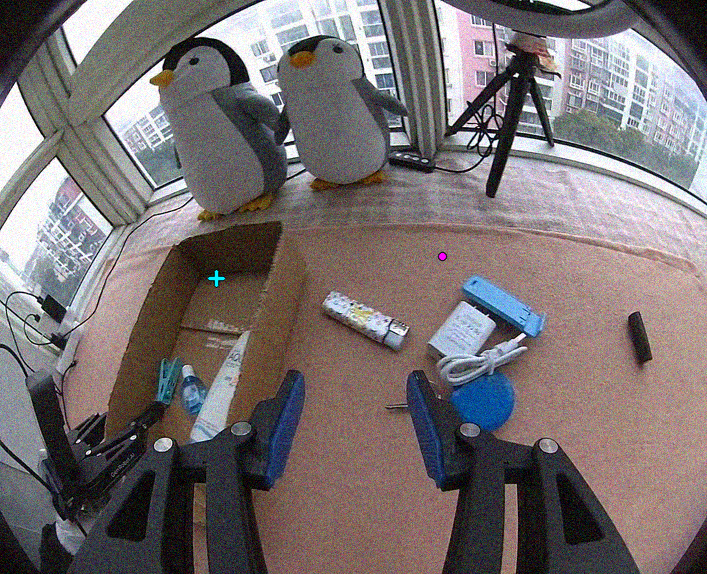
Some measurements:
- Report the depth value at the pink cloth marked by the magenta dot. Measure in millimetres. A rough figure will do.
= 259
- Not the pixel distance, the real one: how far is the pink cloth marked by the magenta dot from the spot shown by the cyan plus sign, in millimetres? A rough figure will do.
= 263
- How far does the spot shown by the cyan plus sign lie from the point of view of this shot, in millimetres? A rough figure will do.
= 307
